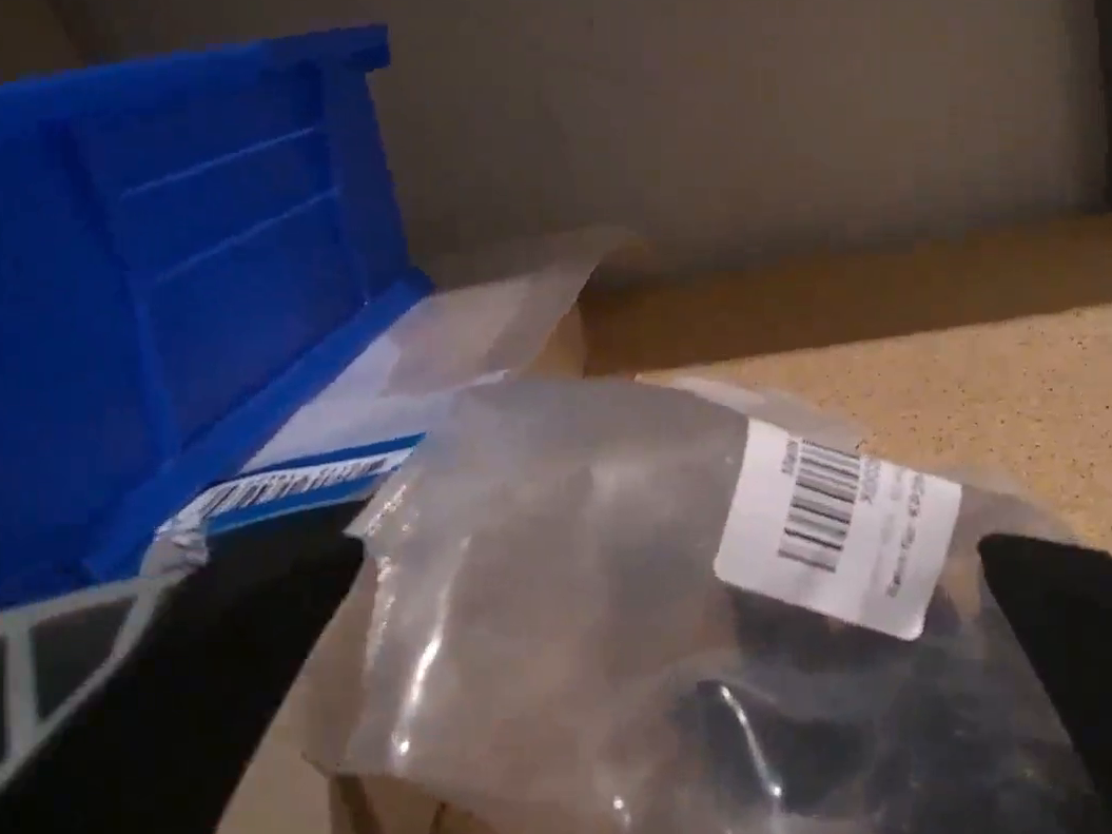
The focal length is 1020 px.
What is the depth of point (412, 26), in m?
0.40
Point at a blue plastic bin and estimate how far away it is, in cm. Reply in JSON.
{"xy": [101, 276], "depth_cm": 16.6}
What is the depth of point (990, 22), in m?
0.37
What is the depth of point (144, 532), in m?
0.17
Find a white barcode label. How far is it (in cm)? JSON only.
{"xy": [832, 530], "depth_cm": 13.0}
